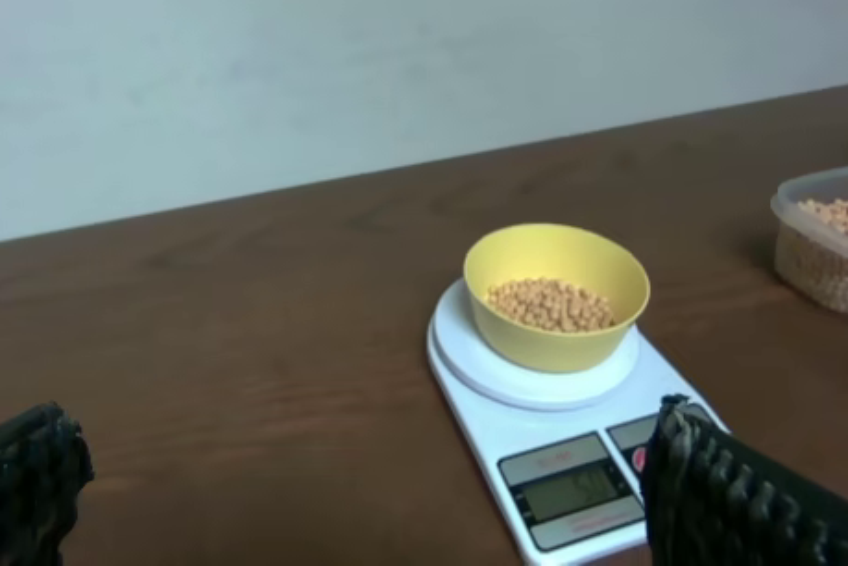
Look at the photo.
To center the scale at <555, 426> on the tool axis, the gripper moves 11 cm to the right and 20 cm down.
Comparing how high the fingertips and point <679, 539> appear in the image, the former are higher.
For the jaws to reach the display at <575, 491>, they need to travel 12 cm to the right, 20 cm down and 17 cm forward.
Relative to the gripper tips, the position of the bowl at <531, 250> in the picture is higher.
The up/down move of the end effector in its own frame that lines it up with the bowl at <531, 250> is 13 cm down.
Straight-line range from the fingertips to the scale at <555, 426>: 31 cm.
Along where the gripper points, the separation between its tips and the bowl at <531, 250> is 32 cm.
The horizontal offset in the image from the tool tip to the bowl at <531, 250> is 12 cm to the right.
